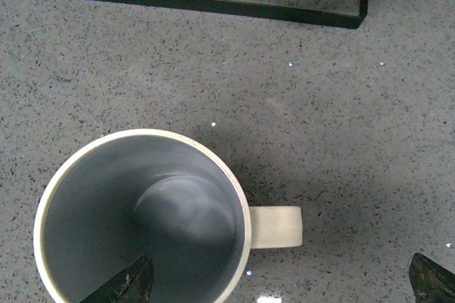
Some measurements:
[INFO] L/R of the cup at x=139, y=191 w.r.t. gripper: left
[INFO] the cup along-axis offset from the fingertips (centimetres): 10
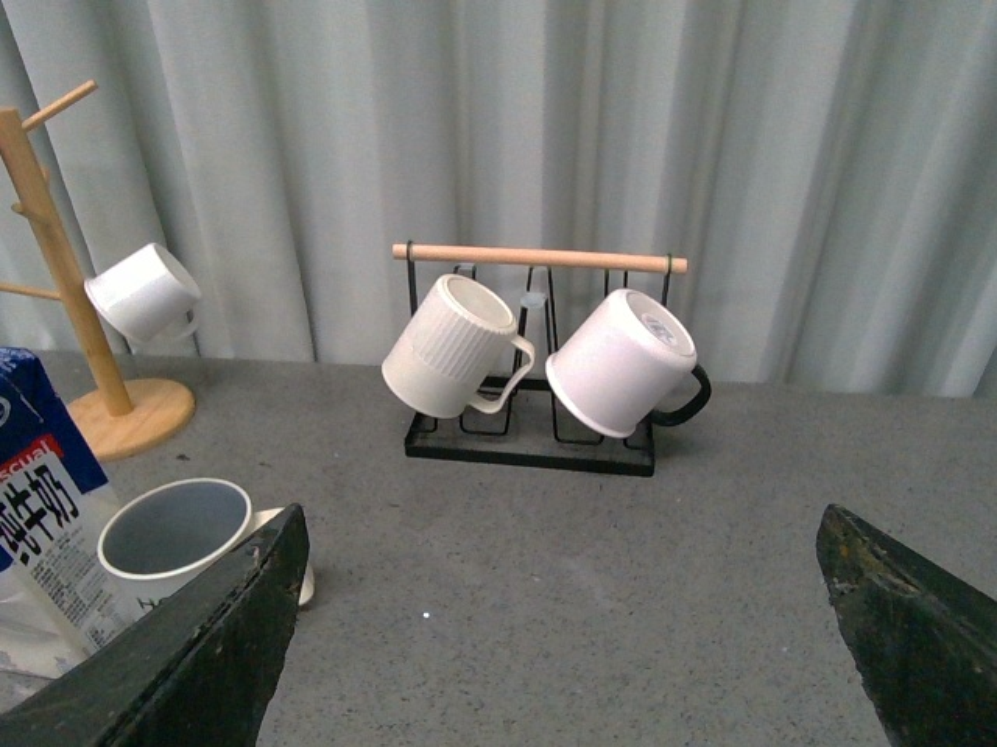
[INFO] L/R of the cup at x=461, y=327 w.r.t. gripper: left
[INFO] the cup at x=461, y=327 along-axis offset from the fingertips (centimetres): 36
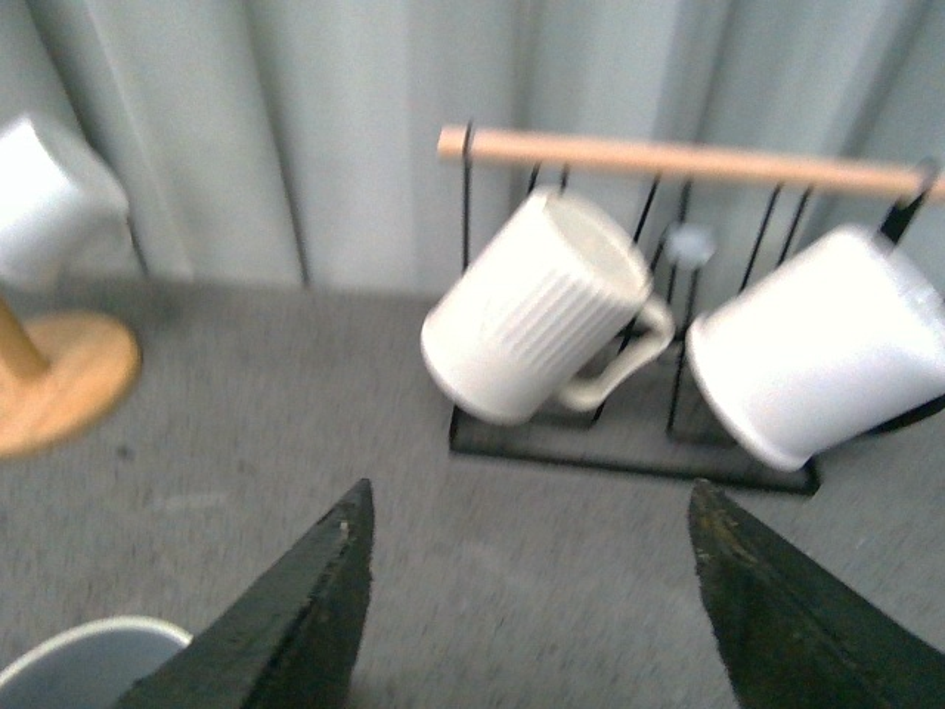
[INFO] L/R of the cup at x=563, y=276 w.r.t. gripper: right
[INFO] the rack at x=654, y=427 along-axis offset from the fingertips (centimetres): 23
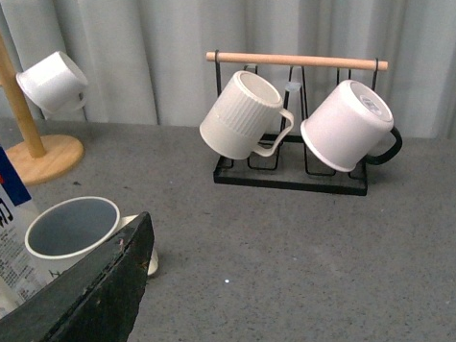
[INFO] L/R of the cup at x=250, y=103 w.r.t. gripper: left
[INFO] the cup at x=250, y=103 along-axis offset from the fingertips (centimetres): 36
